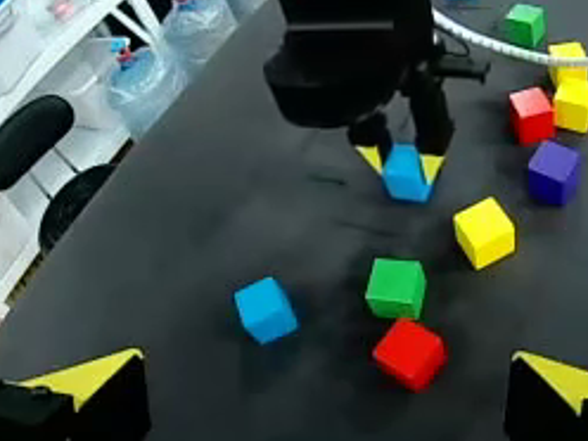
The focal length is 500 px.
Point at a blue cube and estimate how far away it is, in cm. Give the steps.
Pixel: (266, 314)
Endpoints: (251, 284), (278, 338)
Apparent size = sqrt((278 - 251)^2 + (338 - 284)^2) = 60 px
Real size: about 4.1 cm
Depth = focal length * real size / apparent size = 500 * 4.1 / 60 = 34.2 cm
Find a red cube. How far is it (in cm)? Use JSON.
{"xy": [408, 354], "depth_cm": 27.1}
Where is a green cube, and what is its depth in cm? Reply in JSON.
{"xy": [399, 283], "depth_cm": 30.6}
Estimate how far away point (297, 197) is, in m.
0.421
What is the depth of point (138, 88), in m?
1.532
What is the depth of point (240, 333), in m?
0.350
